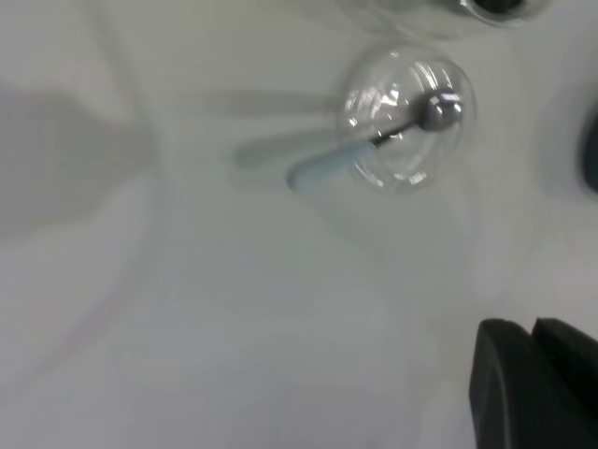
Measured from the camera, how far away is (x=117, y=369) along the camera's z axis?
307 mm

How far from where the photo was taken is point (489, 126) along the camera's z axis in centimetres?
39.1

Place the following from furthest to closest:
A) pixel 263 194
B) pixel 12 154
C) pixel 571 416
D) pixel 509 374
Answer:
pixel 263 194
pixel 12 154
pixel 509 374
pixel 571 416

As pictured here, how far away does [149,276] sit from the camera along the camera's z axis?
30.1 centimetres

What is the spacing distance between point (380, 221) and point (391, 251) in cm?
2.4

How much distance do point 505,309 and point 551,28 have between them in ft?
0.688

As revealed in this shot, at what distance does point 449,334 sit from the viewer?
1.417 feet

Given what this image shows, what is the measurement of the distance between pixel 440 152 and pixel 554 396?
0.297m

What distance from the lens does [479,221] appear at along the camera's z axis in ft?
1.355

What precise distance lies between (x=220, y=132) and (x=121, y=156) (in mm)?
52

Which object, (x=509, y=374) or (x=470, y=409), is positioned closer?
(x=509, y=374)

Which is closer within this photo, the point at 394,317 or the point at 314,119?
the point at 314,119

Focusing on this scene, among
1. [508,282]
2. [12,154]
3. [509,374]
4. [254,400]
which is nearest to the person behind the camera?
[509,374]

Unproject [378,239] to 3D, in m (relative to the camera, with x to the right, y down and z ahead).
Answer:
(0.048, 0.006, 0.371)

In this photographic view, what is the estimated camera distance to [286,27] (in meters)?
0.297

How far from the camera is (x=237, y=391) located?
35.1 centimetres

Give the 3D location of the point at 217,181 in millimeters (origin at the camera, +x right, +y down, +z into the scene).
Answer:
(-47, -27, 304)

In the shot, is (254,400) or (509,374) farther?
(254,400)

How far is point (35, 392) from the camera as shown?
0.951ft

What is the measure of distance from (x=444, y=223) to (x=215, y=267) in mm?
167

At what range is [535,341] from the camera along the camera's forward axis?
0.112 m

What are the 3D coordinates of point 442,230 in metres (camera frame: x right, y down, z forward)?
(0.095, 0.000, 0.397)

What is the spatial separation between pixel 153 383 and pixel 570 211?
0.343m
